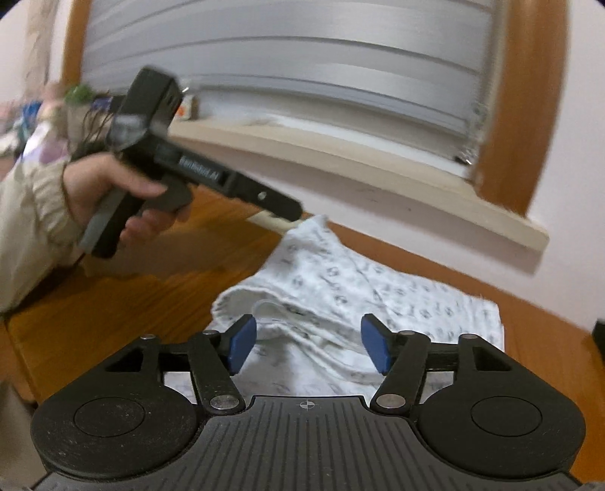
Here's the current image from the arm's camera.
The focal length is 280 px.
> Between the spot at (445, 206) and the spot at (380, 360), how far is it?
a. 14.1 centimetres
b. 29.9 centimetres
b
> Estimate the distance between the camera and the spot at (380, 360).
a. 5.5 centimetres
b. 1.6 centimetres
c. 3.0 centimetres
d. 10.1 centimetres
d
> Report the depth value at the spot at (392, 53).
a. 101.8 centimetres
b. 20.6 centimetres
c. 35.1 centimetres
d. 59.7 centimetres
c
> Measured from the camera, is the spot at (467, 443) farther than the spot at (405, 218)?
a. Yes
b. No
b
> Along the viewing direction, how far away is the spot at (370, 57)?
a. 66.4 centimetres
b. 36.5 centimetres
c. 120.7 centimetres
b
